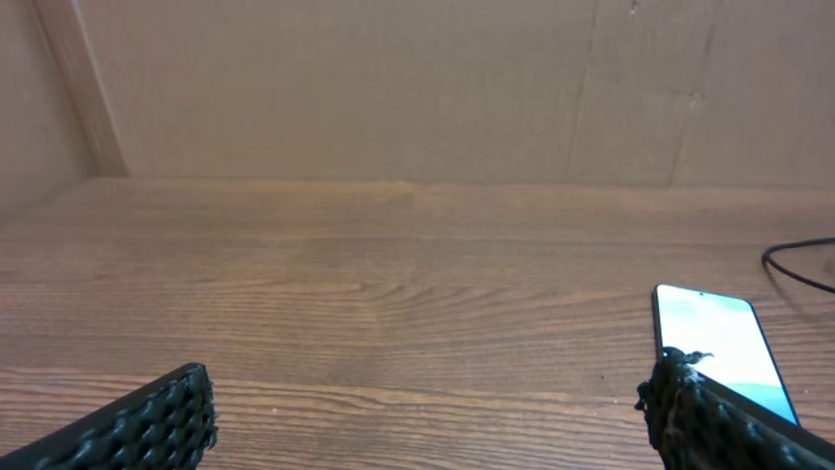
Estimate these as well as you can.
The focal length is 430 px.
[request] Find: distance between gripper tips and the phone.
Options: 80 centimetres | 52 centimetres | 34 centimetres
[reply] 34 centimetres
